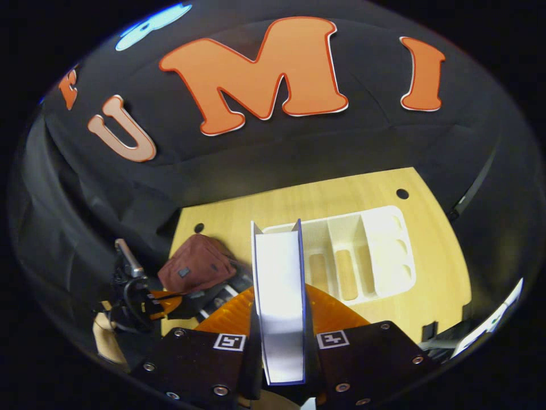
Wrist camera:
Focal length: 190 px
Q1. does the surface at [290, 91] sit closer to the lens than the surface at [426, 237] does
A1. Yes

Q2. The surface at [237, 241] or the surface at [173, 258]: which one is farther away from the camera?
A2. surface at [237, 241]

Q3. How far from the camera would you say the surface at [365, 273] is? In cm, please.
A3. 45

Q4. Along the viewing direction, how far away is the surface at [363, 309]? In cm, please.
A4. 39

Q5. Camera-to-surface at [255, 341] range? In cm, please.
A5. 7

Q6. need distance the surface at [237, 241] to the surface at [365, 273]
In cm, please.
A6. 45

